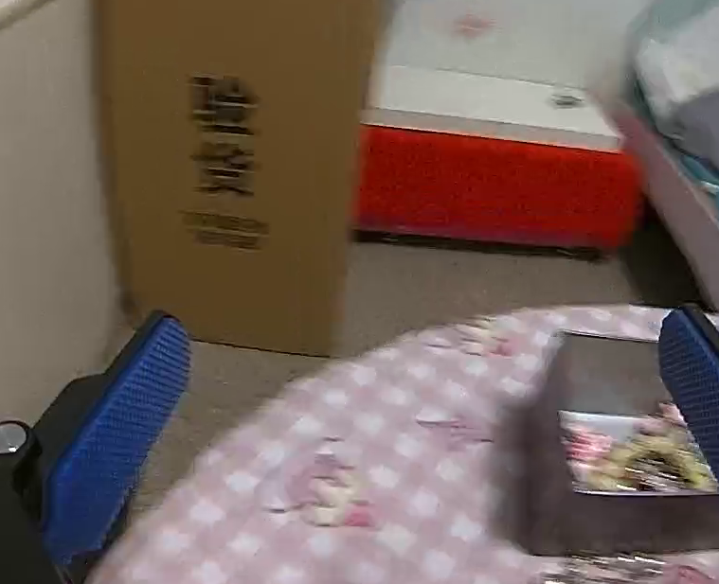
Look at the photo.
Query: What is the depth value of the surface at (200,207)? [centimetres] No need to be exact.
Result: About 102 centimetres.
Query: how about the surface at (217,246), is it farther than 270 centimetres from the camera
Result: No.
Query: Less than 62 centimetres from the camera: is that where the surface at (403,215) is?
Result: No.
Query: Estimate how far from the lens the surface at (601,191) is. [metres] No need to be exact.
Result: About 1.39 metres.
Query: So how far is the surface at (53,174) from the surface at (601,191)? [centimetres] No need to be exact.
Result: About 124 centimetres.
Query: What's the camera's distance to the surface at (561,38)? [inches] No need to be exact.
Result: About 57 inches.
